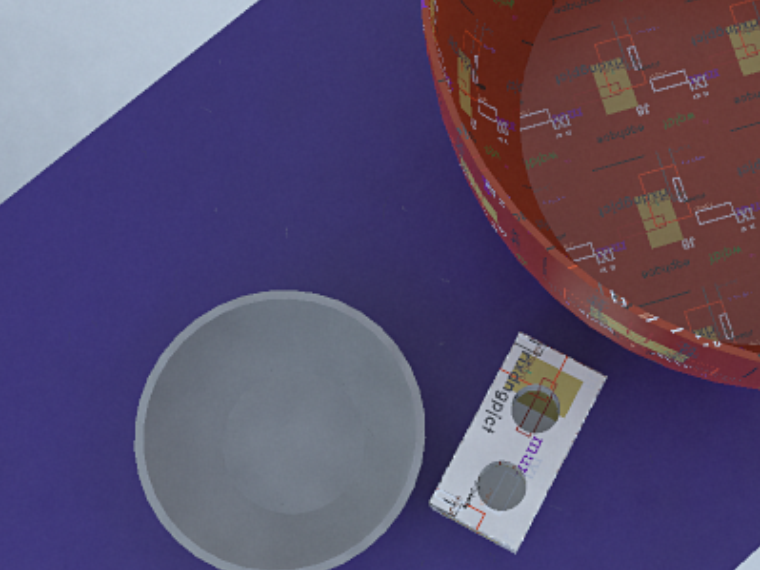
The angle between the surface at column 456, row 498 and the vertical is 90°.
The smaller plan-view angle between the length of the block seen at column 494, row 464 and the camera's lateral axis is 61°.
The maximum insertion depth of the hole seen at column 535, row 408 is 0.7 inches.
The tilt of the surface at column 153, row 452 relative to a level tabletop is 72°.
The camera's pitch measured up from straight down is 14°.
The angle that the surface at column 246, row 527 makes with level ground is 45°.
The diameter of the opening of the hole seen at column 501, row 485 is 0.7 inches.
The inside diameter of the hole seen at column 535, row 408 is 0.7 inches.
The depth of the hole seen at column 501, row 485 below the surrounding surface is 0.7 inches.
